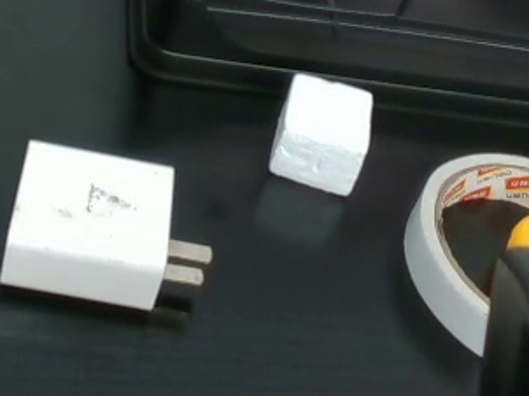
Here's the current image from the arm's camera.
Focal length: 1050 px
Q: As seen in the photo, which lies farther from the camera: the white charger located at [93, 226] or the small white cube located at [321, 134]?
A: small white cube
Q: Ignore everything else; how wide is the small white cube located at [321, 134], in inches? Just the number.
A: 1.4
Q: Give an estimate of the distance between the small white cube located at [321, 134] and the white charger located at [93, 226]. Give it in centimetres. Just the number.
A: 10.6
